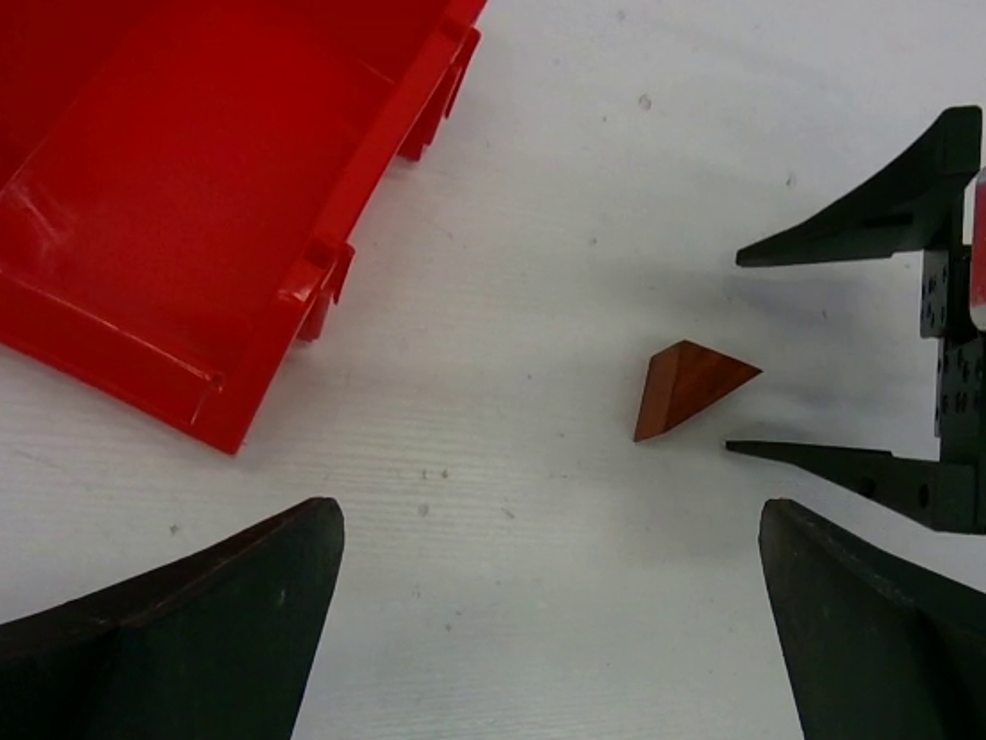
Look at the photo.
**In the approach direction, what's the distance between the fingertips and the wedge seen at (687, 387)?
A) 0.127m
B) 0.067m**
A

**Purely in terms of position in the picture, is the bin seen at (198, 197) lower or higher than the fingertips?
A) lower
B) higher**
B

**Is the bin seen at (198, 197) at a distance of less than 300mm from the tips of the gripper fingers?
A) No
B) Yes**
B

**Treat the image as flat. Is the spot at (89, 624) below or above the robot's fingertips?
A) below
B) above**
A

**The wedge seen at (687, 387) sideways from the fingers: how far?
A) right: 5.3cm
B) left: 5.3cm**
A

